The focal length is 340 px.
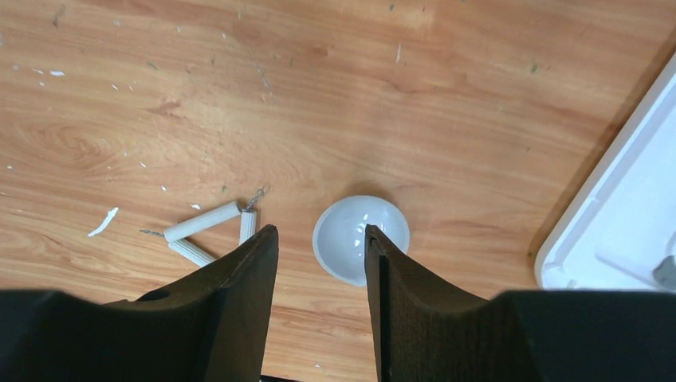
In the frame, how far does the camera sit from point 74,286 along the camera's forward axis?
266mm

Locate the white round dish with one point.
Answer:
(360,239)

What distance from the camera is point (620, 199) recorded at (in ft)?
0.786

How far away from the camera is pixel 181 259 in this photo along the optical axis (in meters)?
0.260

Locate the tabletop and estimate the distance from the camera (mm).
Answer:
(239, 95), 231 mm

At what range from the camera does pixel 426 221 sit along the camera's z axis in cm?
25.4

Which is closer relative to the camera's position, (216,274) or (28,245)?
(216,274)

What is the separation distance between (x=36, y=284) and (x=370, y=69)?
30.2 cm

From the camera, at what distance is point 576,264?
0.820ft

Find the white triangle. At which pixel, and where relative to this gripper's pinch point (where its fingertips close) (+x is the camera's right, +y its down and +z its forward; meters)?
[209,233], offset (-0.088, 0.014, 0.106)

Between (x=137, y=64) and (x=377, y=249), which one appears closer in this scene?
(x=377, y=249)

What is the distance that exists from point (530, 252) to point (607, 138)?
3.80 inches

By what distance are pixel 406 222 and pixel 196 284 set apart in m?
0.169

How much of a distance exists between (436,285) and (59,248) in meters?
0.293

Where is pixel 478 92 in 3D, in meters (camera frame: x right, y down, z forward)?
(0.097, -0.065, 0.231)

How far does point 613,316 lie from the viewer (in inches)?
1.29

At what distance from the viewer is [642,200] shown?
245 millimetres

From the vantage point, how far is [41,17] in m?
0.218

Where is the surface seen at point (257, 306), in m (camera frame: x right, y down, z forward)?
(-0.024, 0.036, 0.104)

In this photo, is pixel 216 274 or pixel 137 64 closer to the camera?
pixel 216 274
